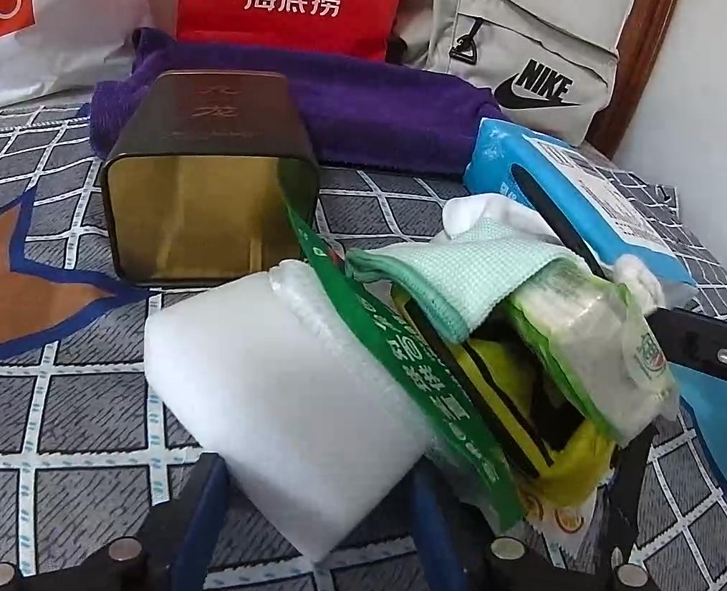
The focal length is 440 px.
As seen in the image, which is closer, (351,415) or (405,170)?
(351,415)

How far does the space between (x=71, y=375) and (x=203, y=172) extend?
0.09 metres

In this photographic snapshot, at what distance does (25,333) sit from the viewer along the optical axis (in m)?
0.13

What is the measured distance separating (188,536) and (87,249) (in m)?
0.15

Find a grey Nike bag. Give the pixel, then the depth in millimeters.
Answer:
(521, 50), 455 millimeters

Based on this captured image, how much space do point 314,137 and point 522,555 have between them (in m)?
0.25

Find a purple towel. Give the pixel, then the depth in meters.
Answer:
(379,107), 0.399 meters

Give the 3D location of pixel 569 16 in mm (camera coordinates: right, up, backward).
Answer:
(352, 475, -570)

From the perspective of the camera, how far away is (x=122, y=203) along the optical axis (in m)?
0.14

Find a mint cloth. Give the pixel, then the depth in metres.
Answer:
(463, 276), 0.129 metres

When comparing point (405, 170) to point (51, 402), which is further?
point (405, 170)

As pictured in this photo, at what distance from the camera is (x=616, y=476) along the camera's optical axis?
0.504 ft

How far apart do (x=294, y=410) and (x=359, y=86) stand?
1.354 ft

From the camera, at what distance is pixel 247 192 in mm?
155

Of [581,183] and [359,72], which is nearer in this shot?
[581,183]

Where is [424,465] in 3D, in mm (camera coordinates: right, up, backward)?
(16, -44, -107)

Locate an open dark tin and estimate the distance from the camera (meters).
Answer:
(206, 192), 0.150 meters

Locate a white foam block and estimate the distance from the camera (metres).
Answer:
[277, 392], 0.106 metres

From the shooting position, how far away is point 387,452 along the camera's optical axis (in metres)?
0.10

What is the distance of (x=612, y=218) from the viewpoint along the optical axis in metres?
0.21

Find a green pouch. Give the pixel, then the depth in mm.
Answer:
(392, 358), 111 mm

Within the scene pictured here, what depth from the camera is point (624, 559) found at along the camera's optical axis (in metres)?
0.13

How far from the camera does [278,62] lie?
15.73 inches
